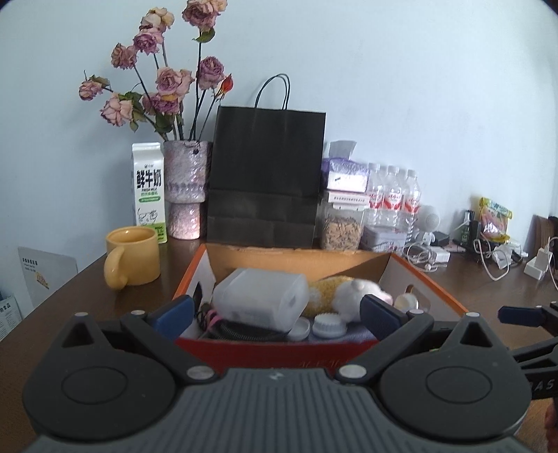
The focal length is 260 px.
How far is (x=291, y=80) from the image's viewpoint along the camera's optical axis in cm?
60.8

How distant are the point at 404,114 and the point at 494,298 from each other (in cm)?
54.9

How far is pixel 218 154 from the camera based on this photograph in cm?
56.6

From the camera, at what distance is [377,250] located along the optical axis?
23.67 inches

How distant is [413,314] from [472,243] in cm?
83.1

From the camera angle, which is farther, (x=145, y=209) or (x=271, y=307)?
(x=145, y=209)

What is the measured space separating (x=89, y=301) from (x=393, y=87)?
0.867m

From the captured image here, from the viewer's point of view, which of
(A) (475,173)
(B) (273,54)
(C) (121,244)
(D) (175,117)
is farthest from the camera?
(A) (475,173)

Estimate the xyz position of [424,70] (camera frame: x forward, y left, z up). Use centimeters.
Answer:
(59.4, -45.4, 50.1)

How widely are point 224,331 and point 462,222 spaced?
851mm

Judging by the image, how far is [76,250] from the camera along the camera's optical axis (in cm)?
73.0

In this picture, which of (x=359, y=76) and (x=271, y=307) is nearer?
(x=271, y=307)

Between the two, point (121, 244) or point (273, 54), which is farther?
point (273, 54)

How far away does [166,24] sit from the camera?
389 millimetres

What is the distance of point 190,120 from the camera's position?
59.6 cm

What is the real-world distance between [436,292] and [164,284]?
0.417m

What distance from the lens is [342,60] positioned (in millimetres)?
592

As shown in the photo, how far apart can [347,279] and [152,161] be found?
18.31 inches

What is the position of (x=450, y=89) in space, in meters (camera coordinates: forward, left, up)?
(0.609, -0.559, 0.463)

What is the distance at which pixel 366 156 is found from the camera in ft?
2.201

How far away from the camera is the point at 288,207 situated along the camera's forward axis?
59.7 cm

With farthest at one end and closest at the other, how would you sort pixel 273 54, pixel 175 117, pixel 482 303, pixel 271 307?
pixel 273 54
pixel 175 117
pixel 482 303
pixel 271 307

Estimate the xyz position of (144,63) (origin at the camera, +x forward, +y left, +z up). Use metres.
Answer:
(0.566, 0.387, 0.494)
